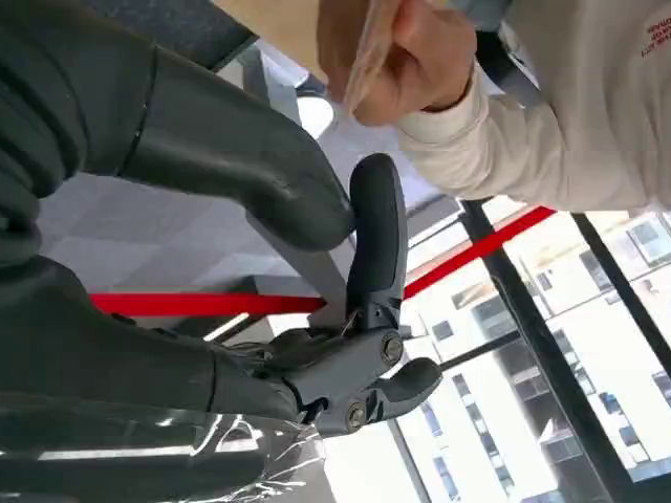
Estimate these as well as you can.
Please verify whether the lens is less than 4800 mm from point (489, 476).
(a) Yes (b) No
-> (a) Yes
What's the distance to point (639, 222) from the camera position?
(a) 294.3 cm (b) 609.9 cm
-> (a) 294.3 cm
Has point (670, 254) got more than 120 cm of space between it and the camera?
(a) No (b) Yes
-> (b) Yes
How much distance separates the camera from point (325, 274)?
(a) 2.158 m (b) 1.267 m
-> (b) 1.267 m
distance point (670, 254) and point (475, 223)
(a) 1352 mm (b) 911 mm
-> (a) 1352 mm
